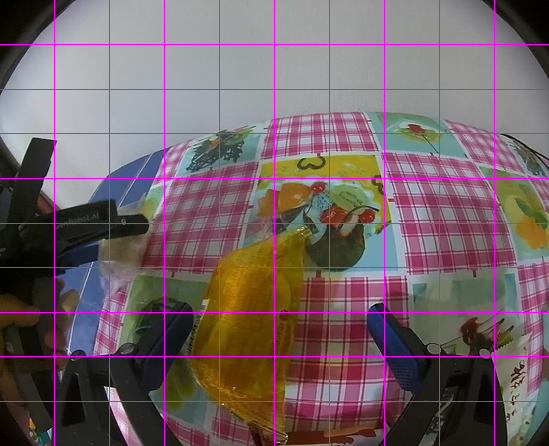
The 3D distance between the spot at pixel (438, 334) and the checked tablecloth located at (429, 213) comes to 91 millimetres.
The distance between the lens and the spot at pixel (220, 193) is 200 millimetres.
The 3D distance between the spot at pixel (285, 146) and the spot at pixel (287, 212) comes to 88 millimetres.
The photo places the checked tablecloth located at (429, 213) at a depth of 134 millimetres.
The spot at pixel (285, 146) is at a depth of 207 millimetres.
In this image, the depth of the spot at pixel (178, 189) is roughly 226 millimetres.
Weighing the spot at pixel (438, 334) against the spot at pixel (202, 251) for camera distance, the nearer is the spot at pixel (438, 334).
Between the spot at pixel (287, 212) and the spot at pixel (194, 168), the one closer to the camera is the spot at pixel (287, 212).
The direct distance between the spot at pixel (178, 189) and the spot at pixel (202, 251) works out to 107 millimetres.
